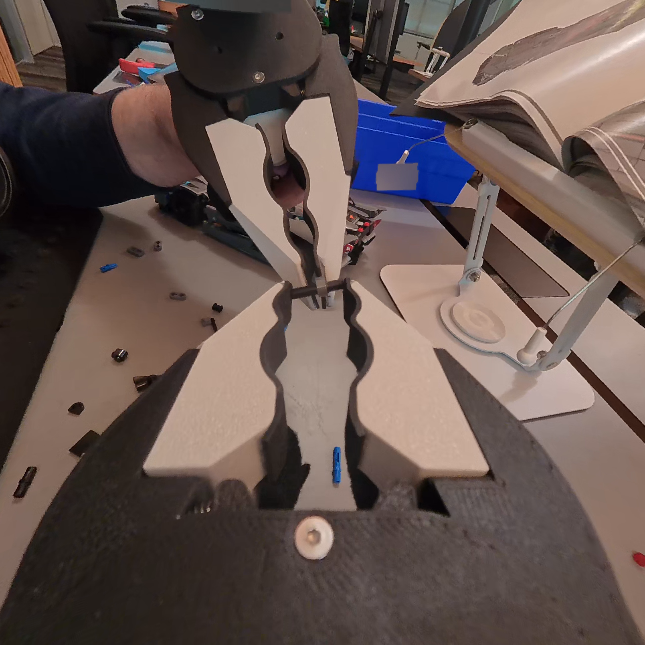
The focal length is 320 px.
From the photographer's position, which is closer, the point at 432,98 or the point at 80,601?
the point at 80,601

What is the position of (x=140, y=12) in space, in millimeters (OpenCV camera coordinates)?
(-730, -1244, 1247)

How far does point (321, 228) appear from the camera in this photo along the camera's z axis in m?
0.156

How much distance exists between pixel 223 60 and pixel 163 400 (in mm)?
163

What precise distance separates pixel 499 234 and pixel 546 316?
0.694ft

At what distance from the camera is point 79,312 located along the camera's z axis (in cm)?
28.4

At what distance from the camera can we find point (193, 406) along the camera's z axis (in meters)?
0.076

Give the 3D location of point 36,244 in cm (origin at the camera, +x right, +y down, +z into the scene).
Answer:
(-27.3, -7.6, 30.2)

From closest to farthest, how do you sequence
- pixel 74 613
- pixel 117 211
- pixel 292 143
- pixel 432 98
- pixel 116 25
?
pixel 74 613, pixel 292 143, pixel 432 98, pixel 117 211, pixel 116 25

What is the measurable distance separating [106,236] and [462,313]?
41.6cm

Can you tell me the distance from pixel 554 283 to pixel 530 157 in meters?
0.316

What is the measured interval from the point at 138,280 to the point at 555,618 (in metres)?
0.364

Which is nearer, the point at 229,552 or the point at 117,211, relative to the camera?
the point at 229,552

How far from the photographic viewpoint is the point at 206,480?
0.206 ft

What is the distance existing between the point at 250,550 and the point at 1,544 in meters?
0.219

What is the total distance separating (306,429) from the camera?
0.825 feet

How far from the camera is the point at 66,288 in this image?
0.947 feet

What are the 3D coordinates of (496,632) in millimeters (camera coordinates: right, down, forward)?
(22, 39, 42)

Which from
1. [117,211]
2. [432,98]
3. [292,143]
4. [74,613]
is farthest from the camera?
[117,211]

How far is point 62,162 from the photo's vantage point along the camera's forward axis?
11.00 inches

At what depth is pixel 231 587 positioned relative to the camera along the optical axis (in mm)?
45

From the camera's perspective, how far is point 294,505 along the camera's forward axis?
214mm

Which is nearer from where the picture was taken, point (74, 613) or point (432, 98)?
point (74, 613)
